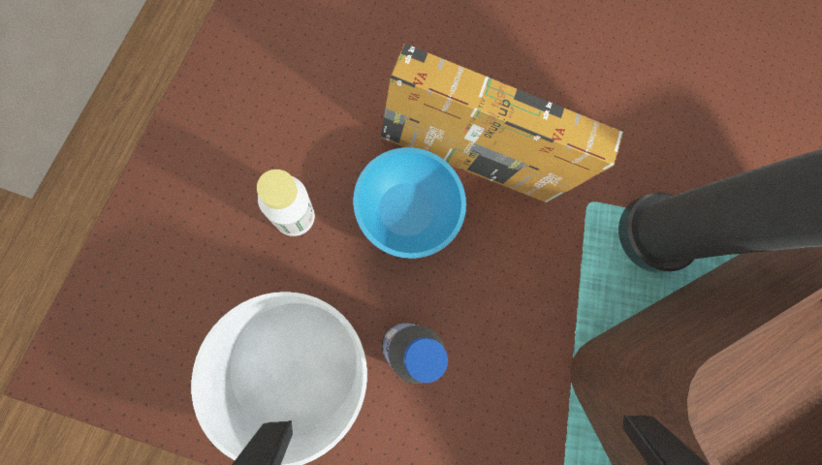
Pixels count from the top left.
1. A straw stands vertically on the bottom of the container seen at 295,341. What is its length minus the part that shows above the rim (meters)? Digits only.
0.081
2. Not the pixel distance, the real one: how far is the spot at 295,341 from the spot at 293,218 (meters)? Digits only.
0.130
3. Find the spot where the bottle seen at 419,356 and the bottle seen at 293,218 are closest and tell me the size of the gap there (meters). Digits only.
0.131
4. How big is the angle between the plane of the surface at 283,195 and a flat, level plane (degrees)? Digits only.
0
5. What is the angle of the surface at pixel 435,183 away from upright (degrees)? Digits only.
41
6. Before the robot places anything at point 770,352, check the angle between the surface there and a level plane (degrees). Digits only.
0
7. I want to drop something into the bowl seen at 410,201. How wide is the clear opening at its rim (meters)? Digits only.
0.103
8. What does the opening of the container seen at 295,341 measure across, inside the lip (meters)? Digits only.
0.129
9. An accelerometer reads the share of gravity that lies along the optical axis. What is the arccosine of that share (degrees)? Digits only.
12
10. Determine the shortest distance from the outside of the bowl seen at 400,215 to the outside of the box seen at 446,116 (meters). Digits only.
0.010
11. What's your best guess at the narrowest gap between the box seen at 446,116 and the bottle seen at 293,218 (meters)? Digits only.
0.106
